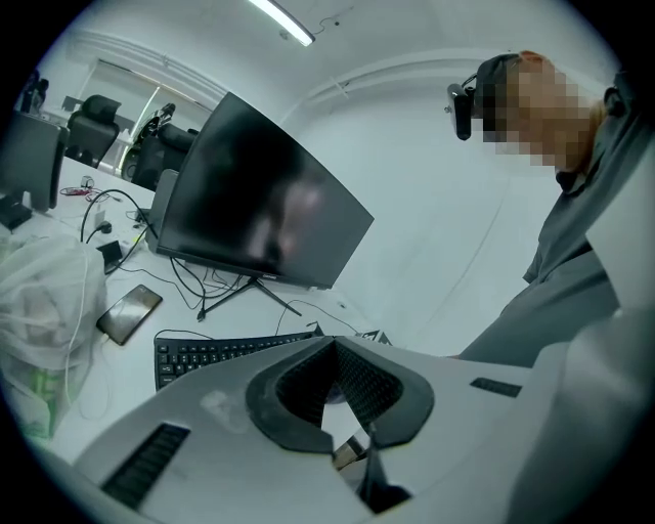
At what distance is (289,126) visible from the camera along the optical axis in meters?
2.29

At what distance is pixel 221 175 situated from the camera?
0.833ft

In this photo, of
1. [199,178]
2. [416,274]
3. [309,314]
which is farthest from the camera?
[416,274]

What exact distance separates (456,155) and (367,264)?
0.98 m

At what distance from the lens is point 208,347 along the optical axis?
0.770 ft

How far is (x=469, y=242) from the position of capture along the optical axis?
2.090 feet

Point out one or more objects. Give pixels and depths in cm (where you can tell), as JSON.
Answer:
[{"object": "wide curved monitor", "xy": [256, 210], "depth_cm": 33.7}, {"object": "strip light", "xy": [290, 23]}]

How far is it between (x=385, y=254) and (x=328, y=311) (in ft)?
1.64

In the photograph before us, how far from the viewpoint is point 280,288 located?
0.63 meters

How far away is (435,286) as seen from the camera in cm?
70.3

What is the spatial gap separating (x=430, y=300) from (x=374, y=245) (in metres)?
0.47

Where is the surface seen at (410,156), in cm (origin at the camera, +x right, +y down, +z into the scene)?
(61.4, -79.4, 96.0)

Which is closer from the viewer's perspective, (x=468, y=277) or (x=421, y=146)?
(x=468, y=277)

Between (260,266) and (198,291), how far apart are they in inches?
7.67

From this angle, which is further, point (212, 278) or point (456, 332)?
point (456, 332)

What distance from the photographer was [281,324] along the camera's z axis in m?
0.46

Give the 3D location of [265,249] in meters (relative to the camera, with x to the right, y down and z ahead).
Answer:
(-0.175, -0.032, 0.404)

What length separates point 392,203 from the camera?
978 mm
